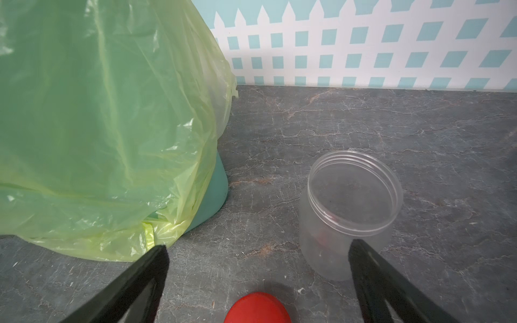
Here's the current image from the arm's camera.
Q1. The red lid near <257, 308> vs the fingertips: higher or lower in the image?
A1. lower

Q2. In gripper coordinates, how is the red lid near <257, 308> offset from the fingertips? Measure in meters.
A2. 0.002 meters right; 0.113 meters down; 0.032 meters forward

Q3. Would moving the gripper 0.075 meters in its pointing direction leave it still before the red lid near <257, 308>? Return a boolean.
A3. false

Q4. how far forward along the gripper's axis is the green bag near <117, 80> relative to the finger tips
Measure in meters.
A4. 0.053 meters

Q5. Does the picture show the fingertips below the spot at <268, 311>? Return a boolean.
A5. false

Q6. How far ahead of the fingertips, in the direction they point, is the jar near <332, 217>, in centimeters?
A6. 3.1 centimeters

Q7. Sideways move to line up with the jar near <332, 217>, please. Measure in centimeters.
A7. 5.3 centimeters right

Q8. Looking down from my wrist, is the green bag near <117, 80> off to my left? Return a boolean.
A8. true

